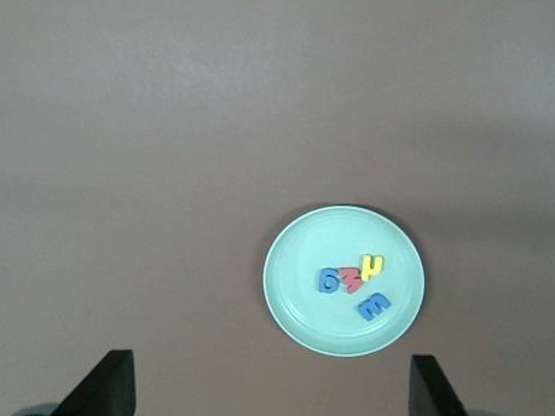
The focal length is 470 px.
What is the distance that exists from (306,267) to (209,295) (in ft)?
0.455

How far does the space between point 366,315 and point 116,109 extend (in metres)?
0.412

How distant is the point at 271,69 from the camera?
1.830ft

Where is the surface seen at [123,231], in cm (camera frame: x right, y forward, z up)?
(-20.3, 63.5, -3.1)

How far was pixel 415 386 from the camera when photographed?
0.142 meters

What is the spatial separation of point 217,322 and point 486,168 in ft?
1.317

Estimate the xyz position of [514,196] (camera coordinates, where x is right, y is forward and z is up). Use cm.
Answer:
(28.6, 54.9, 1.4)

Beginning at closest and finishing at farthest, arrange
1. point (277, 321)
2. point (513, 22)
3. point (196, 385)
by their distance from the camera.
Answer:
point (513, 22), point (277, 321), point (196, 385)

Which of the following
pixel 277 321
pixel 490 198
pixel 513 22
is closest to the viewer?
pixel 513 22

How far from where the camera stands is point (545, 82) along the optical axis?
514 mm

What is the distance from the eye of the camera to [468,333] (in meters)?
0.597

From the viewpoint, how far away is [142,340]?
66.9 cm

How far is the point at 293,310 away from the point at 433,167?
25.5 cm

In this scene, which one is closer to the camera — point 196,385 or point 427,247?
point 427,247

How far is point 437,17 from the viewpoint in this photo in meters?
0.516

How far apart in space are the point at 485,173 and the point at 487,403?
0.314 metres

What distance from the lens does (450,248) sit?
0.575 metres

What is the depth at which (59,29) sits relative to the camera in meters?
0.585

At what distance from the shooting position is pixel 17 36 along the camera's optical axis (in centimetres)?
59.5

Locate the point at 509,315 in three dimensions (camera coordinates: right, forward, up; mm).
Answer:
(297, 584, -137)

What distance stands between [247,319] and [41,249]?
0.298m

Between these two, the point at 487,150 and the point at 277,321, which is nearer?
the point at 487,150

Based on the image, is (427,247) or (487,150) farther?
(427,247)
